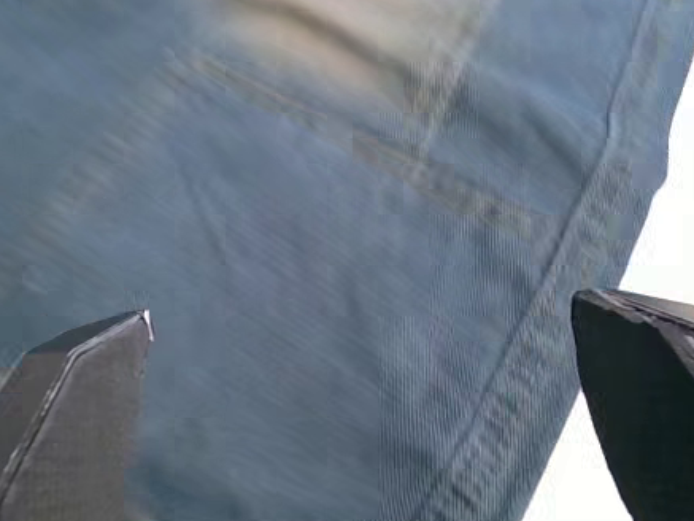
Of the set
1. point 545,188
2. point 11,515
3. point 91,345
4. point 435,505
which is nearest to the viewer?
point 11,515

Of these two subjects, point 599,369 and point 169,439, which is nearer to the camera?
point 599,369

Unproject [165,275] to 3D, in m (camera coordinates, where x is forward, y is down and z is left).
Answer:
(0.200, 0.005, 0.059)

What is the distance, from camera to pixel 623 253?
23.1 centimetres

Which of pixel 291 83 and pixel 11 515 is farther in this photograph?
pixel 291 83

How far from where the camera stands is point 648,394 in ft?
0.27

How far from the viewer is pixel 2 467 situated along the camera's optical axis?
0.06 m

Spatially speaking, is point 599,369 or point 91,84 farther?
point 91,84

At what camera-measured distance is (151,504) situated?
16.8cm

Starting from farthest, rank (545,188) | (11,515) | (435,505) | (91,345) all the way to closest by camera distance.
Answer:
(545,188)
(435,505)
(91,345)
(11,515)

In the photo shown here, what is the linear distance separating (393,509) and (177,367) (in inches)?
2.98

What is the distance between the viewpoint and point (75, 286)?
19.3cm

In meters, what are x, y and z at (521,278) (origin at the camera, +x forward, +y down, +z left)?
(0.219, 0.006, -0.061)

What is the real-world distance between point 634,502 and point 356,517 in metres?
0.10

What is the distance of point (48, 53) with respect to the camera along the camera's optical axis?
0.23 meters

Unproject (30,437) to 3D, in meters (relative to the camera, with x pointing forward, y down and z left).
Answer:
(0.065, 0.019, 0.034)

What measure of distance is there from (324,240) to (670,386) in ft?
0.48

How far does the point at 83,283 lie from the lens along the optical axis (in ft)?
0.64

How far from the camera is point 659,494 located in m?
0.08

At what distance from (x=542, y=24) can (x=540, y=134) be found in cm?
7.0

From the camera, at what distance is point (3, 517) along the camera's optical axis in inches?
2.31

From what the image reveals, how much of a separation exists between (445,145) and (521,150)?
0.03 meters

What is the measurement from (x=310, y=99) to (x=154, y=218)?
0.08m
